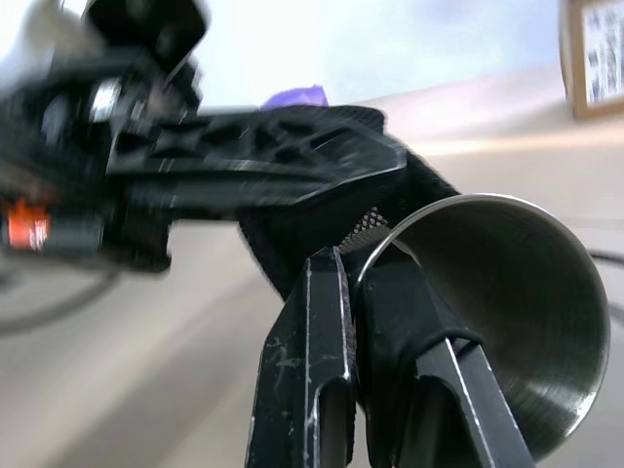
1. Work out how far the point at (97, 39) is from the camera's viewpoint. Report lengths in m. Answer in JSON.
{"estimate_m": 0.116}
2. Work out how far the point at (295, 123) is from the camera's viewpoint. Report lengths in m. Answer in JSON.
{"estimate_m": 0.095}
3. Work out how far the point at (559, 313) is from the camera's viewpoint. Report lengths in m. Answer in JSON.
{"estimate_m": 0.099}
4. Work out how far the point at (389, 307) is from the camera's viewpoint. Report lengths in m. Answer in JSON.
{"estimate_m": 0.064}
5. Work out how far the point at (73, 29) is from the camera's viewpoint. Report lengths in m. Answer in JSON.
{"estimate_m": 0.113}
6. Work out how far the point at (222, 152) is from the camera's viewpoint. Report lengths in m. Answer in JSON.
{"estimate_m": 0.093}
